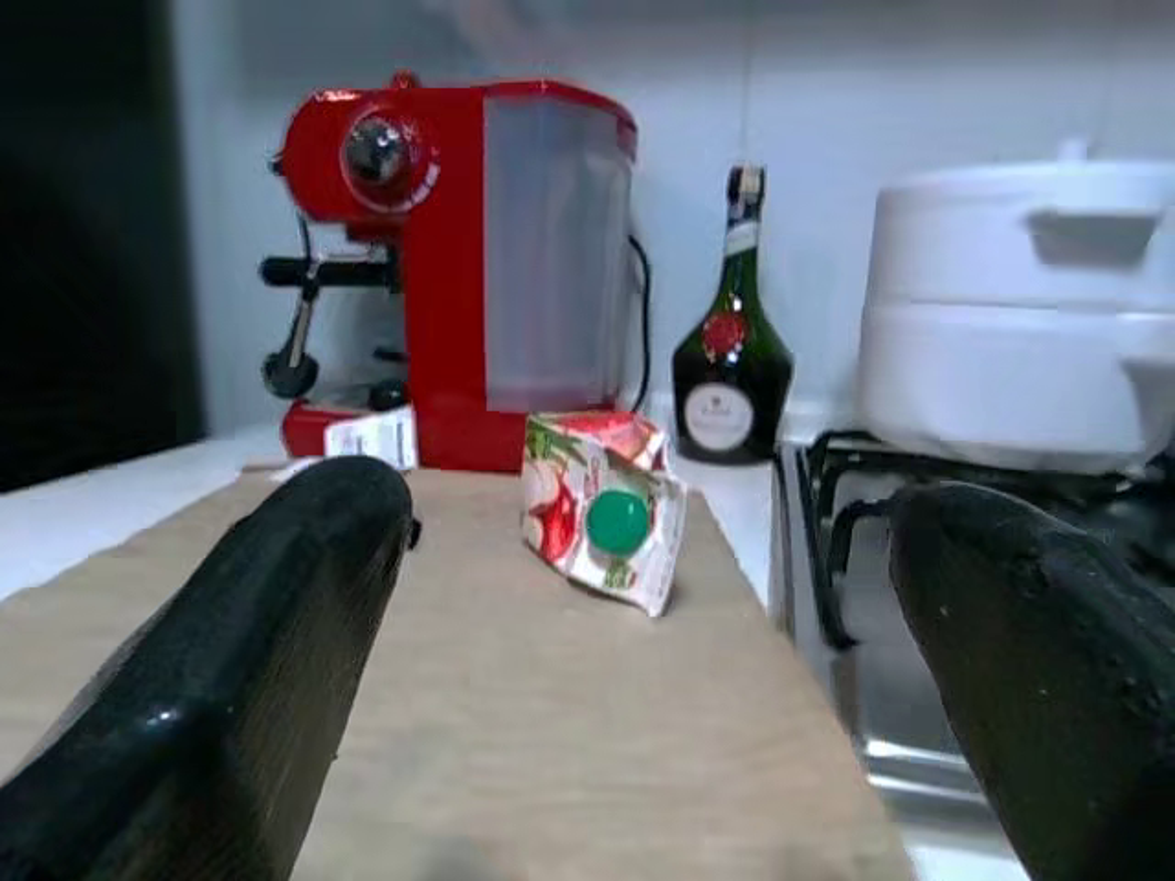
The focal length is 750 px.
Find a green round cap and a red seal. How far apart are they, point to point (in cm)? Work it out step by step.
Green round cap: pixel (603, 511), depth ≈ 34.3 cm
Red seal: pixel (731, 329), depth ≈ 60.4 cm
Gap across the image ≈ 16.4 cm
Depth gap = 60.4 - 34.3 = 26.1 cm
Distance = √(gap across the image² + depth gap²) = √(16.4² + 26.1²) = 30.8 cm
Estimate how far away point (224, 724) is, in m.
0.06
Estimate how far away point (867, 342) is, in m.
0.52
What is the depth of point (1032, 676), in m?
0.07
